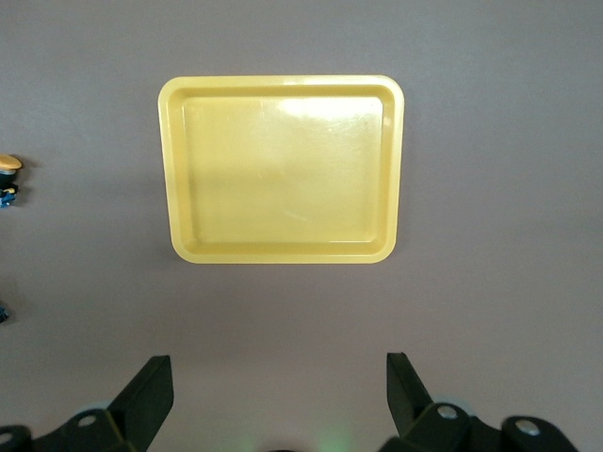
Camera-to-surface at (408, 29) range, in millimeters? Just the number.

482

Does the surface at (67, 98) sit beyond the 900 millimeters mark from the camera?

no

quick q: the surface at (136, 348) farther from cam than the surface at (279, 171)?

yes

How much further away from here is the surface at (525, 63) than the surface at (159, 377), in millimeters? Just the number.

352

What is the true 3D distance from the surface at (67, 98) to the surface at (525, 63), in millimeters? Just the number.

640

